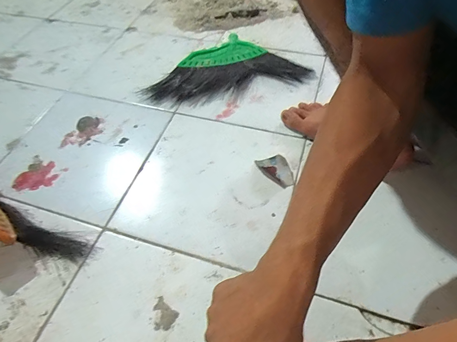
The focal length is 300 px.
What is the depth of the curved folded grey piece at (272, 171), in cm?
55.9
